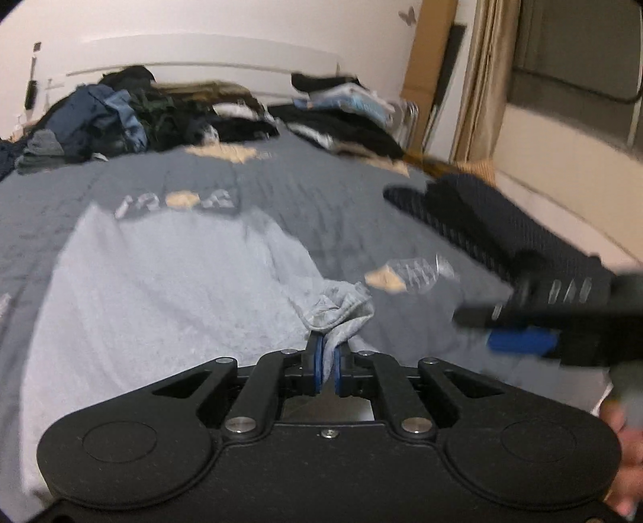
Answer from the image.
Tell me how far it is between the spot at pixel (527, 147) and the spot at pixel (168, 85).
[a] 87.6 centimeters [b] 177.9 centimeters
b
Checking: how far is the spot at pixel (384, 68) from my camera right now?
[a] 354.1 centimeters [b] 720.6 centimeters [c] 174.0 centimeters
c
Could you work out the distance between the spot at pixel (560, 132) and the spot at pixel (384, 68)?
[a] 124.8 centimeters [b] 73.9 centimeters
a
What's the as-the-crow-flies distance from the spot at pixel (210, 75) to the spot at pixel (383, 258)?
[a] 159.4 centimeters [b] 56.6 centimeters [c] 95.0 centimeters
a
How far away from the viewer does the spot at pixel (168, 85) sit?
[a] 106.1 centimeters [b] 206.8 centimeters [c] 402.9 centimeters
a
